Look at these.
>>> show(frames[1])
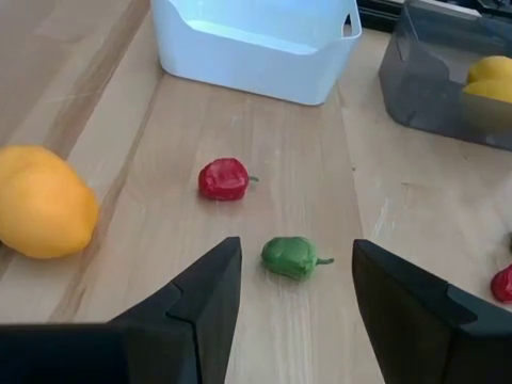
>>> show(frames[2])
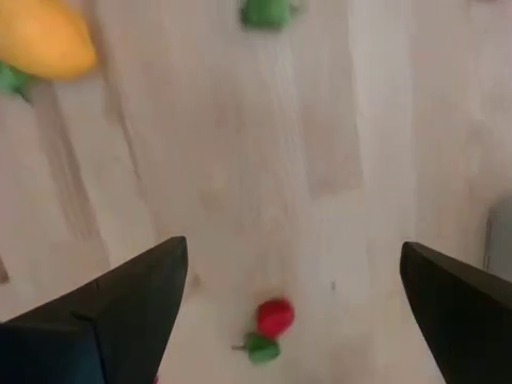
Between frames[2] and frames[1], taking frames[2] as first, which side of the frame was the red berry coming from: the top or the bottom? The bottom
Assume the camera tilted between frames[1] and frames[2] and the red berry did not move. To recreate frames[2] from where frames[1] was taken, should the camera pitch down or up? Up
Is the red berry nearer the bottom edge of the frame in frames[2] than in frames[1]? Yes
